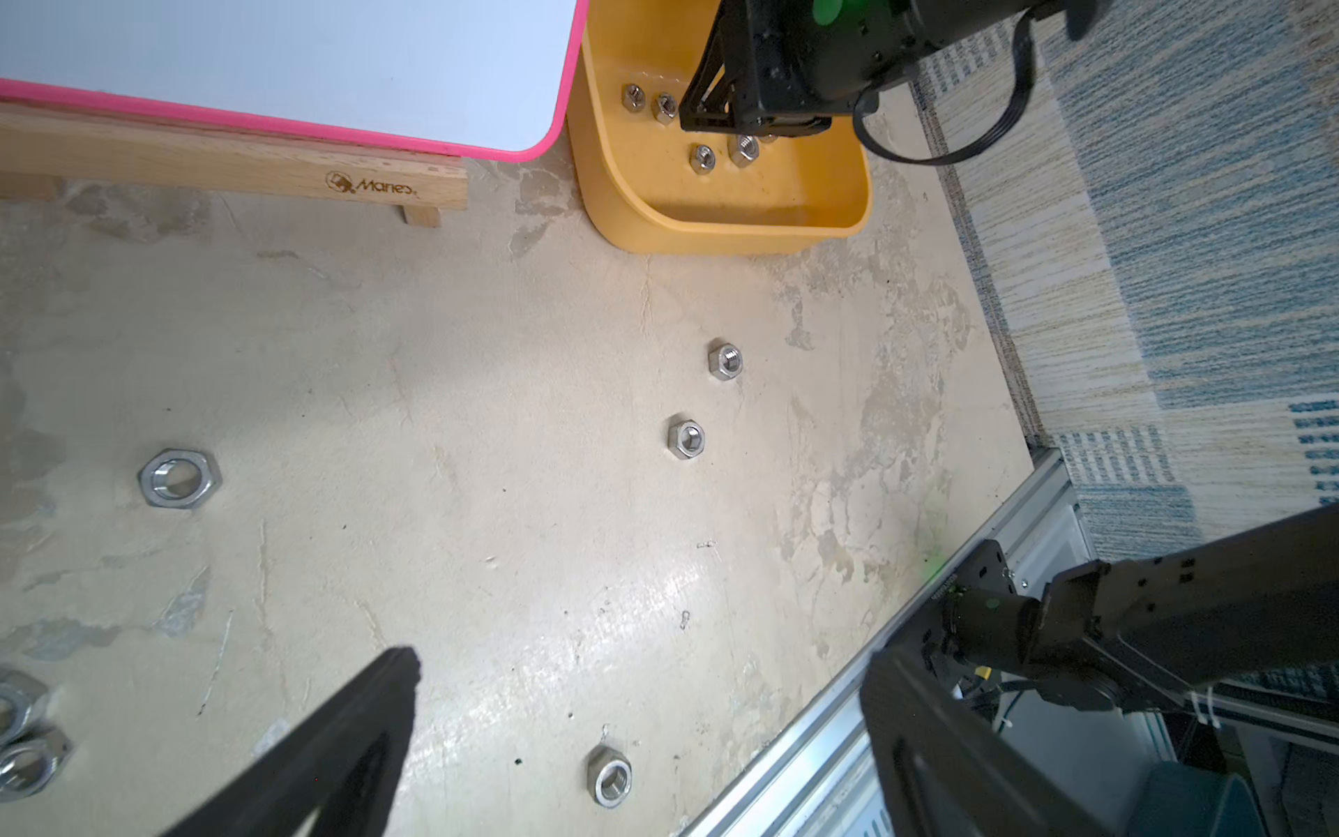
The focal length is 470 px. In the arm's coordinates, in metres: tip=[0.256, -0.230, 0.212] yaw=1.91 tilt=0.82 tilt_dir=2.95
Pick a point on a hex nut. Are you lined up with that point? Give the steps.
Hex nut: at (727, 358)
Where the gripper would land if lowered vertically: (481, 572)
Gap right in the picture: about 0.170 m
Gap up in the picture: about 0.140 m
Picture right, in the arm's axes = (cos(yaw), sin(yaw)) = (cos(1.91), sin(1.91)) = (-0.333, 0.943)
Picture up, in the arm's axes = (-sin(yaw), cos(yaw)) = (-0.943, -0.333)
Move = gap right * picture right + gap up * picture up = 0.170 * (-0.333, 0.943) + 0.140 * (-0.943, -0.333) = (-0.189, 0.114) m
Target = tip + move = (0.256, -0.230) + (-0.189, 0.114) = (0.067, -0.116) m
Distance to move = sqrt((-0.189)^2 + 0.114^2) = 0.221 m
Lined up (within 0.02 m)? 0.221 >= 0.02, so no
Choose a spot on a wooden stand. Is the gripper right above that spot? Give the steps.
Wooden stand: at (272, 169)
Where the gripper would land if lowered vertically: (481, 572)
Gap right in the picture: about -0.105 m
Gap up in the picture: about 0.161 m
Picture right, in the arm's axes = (cos(yaw), sin(yaw)) = (cos(1.91), sin(1.91)) = (-0.333, 0.943)
Picture up, in the arm's axes = (-sin(yaw), cos(yaw)) = (-0.943, -0.333)
Move = gap right * picture right + gap up * picture up = -0.105 * (-0.333, 0.943) + 0.161 * (-0.943, -0.333) = (-0.117, -0.153) m
Target = tip + move = (0.256, -0.230) + (-0.117, -0.153) = (0.139, -0.383) m
Distance to move = sqrt((-0.117)^2 + (-0.153)^2) = 0.193 m
Lined up (within 0.02 m)? 0.193 >= 0.02, so no
